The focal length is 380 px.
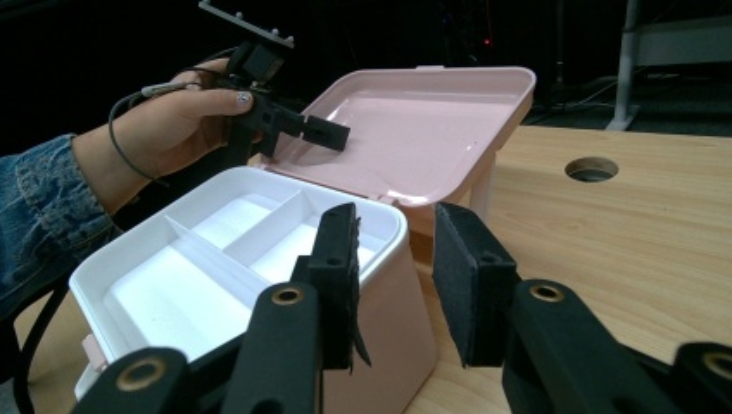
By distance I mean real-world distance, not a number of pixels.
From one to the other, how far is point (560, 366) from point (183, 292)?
0.265 meters

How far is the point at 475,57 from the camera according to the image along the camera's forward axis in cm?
196.0

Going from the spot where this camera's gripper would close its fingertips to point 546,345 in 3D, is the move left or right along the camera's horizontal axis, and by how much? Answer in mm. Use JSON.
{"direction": "right", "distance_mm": 18}

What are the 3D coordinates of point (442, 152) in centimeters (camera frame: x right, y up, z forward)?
(6.3, 4.4, 30.6)

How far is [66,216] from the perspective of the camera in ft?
0.987

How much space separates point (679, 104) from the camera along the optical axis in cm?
156.9

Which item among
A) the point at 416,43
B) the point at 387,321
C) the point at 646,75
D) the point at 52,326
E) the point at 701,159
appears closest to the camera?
the point at 387,321

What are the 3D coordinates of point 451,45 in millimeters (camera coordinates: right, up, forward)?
(423, 792, 1839)

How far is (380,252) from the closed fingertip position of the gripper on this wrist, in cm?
8.4

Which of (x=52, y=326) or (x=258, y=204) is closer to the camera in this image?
(x=258, y=204)

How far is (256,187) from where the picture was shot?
336 millimetres

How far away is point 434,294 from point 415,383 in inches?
3.57

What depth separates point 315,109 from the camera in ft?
1.315

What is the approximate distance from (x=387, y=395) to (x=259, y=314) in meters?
0.198

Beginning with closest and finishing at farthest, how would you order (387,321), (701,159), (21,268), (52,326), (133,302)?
(387,321), (133,302), (21,268), (701,159), (52,326)

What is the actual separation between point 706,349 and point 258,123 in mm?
327

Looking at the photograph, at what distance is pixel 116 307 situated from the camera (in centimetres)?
26.7

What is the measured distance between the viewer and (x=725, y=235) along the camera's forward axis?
0.292m

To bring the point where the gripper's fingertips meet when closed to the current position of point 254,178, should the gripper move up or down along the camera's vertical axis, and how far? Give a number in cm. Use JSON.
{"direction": "up", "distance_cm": 3.1}

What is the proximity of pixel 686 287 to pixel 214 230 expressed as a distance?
36.3cm

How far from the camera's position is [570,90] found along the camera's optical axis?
75.55 inches

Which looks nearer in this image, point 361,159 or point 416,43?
point 361,159

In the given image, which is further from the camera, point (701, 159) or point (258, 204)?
point (701, 159)

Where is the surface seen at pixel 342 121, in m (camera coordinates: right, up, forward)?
(-0.024, 0.091, 0.400)

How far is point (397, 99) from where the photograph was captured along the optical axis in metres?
0.391

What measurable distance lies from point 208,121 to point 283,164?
0.084 m

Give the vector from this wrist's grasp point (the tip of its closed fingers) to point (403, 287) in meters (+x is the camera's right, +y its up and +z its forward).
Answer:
(0.013, -0.040, 0.104)
